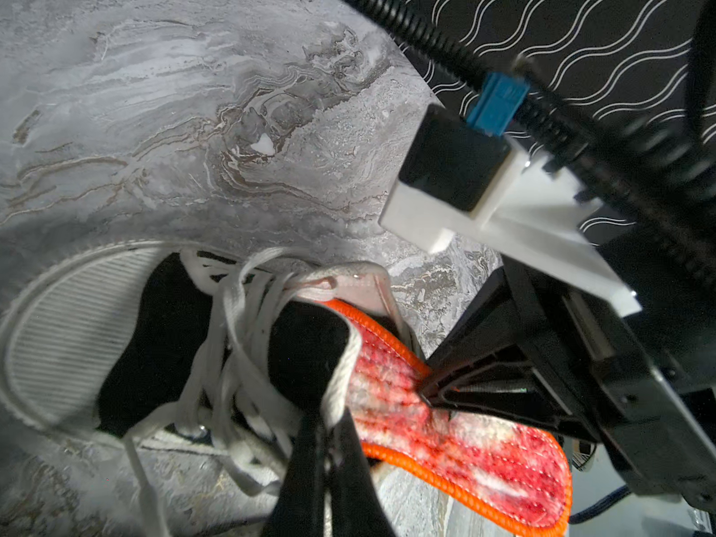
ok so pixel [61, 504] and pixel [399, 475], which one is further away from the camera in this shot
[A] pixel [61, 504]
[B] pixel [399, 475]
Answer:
[B] pixel [399, 475]
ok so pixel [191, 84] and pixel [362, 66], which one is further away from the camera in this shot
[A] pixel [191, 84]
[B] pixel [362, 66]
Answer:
[B] pixel [362, 66]
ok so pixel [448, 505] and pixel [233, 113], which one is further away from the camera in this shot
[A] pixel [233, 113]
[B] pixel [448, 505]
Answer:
[B] pixel [448, 505]
